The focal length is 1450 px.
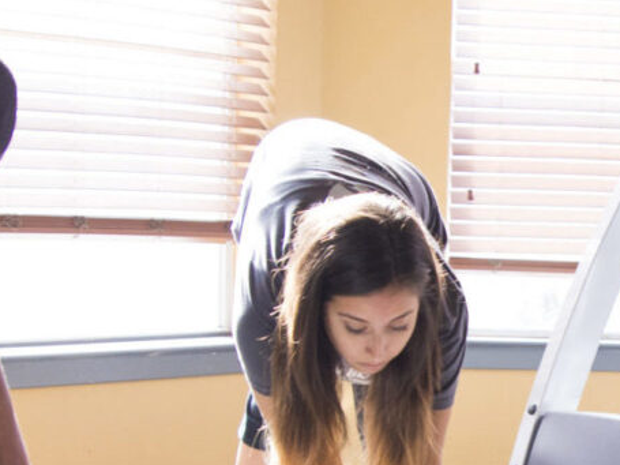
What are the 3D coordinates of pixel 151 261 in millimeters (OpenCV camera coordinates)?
(-353, 71, 3591)

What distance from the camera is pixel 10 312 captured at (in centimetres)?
342

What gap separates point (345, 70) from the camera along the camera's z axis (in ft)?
12.1

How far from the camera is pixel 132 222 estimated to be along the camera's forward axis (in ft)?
11.2

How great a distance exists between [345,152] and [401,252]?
47 cm

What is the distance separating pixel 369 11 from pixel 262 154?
1.50 m

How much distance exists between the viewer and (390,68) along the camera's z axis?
3.68 meters

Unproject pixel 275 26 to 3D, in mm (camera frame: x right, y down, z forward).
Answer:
(-66, -487, 3593)

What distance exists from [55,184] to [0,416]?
4.73 ft

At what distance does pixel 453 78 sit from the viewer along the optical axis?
3.70 meters

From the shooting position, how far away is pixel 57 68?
3362mm

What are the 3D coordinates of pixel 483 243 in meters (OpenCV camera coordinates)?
(0.44, 0.03, 3.71)

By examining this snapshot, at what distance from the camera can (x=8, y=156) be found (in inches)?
131

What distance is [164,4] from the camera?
11.4ft

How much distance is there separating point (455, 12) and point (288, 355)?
2190 millimetres

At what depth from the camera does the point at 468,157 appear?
371 centimetres

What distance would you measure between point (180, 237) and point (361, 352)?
1.89 metres
